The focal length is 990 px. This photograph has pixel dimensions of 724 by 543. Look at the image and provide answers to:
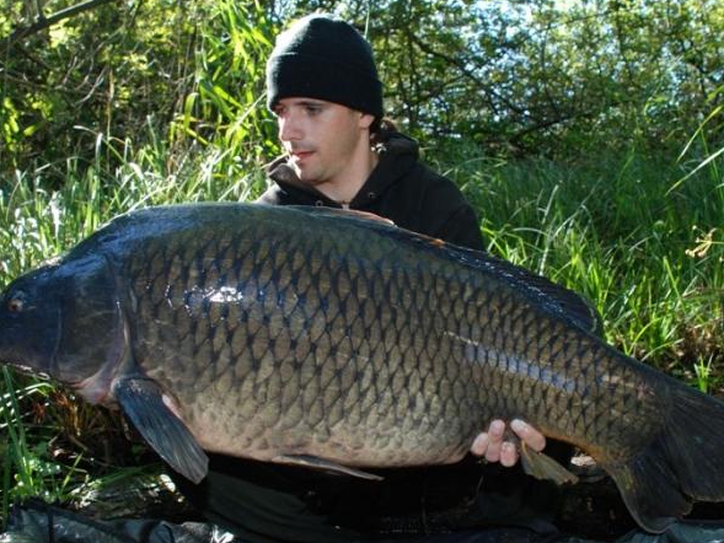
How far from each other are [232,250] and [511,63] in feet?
25.5

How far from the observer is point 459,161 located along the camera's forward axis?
18.0 feet

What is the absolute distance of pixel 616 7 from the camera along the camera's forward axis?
8942 millimetres

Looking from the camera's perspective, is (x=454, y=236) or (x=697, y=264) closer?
(x=454, y=236)

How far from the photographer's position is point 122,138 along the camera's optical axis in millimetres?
5825

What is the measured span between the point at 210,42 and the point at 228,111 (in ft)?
0.92

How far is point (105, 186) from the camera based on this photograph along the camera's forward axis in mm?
3721

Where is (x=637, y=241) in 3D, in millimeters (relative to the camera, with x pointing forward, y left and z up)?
(3826, -1067, 117)

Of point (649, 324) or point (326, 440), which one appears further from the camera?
point (649, 324)

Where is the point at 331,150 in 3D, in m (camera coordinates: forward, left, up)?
(2.40, 0.07, 0.29)

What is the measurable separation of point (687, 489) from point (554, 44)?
8021mm

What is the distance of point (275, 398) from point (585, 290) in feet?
5.76

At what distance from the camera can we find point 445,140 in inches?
318

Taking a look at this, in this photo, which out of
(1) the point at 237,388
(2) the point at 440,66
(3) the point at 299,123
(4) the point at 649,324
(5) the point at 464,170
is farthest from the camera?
(2) the point at 440,66

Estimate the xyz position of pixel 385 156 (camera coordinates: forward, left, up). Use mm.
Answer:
(2510, -59, 292)

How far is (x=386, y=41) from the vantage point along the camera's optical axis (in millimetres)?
8485

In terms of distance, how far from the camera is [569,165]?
18.2 feet

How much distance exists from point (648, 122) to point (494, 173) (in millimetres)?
867

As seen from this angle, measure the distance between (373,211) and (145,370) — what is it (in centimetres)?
96

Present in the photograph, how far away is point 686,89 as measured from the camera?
247 inches

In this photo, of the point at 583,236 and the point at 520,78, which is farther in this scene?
the point at 520,78

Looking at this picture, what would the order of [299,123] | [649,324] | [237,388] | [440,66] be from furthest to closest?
[440,66], [649,324], [299,123], [237,388]

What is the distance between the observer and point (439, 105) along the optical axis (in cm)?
893
